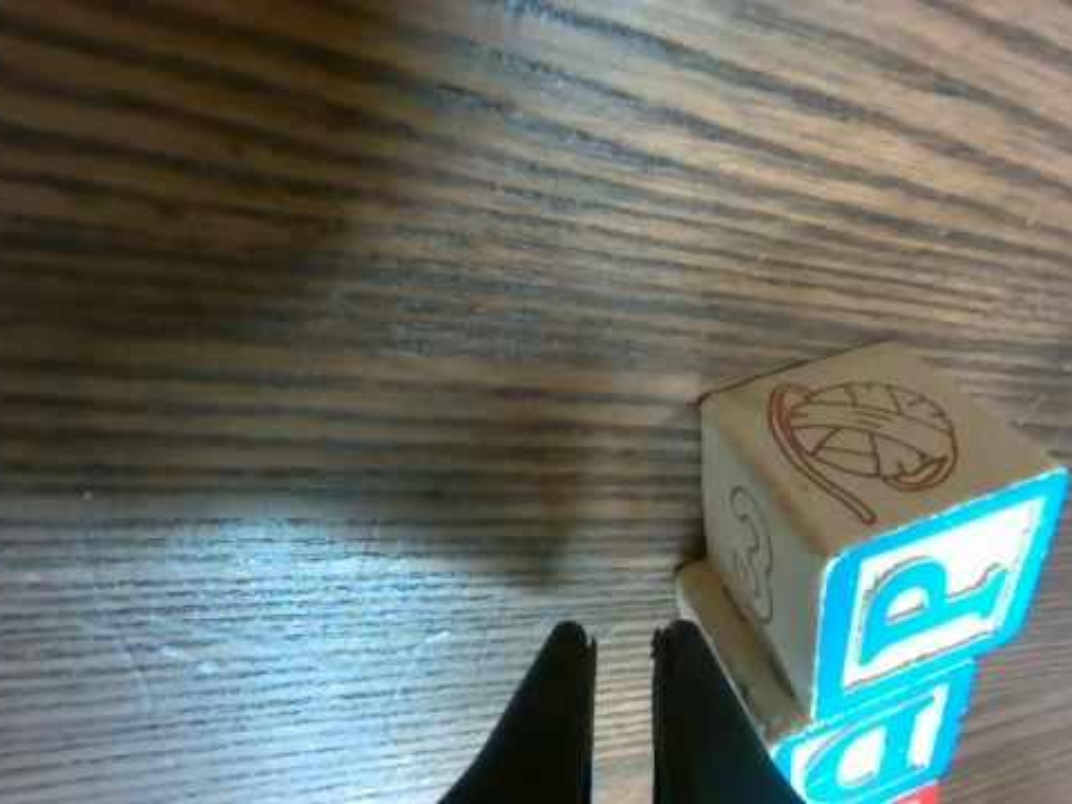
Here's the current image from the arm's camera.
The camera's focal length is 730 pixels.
Which way should the camera turn, right or left, for the shell drawing to leave the frame before whatever is at the centre of the current view does? left
If the photo were flipped vertically, which side would the shell drawing be on, left or right? right
If one arm comes in from the left edge of the photo and another from the right, which arm is nearer to the blue-sided lion block @ (883,499), right or left? right
